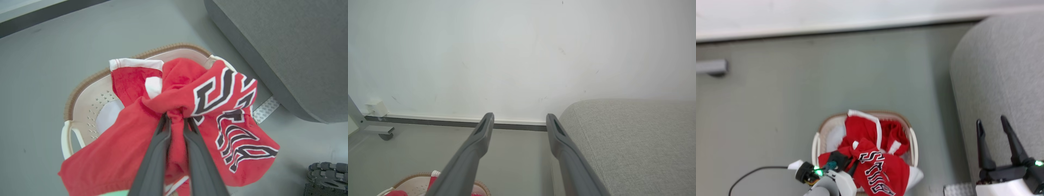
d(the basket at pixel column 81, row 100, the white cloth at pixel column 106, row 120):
7.6 centimeters
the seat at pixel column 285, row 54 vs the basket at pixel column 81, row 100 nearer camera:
The basket
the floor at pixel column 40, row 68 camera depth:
37.1 centimeters
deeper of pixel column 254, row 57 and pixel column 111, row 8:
Pixel column 111, row 8
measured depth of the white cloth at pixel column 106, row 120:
29.0 centimeters
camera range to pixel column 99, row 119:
28.3 centimeters
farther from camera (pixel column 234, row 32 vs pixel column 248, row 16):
Pixel column 234, row 32
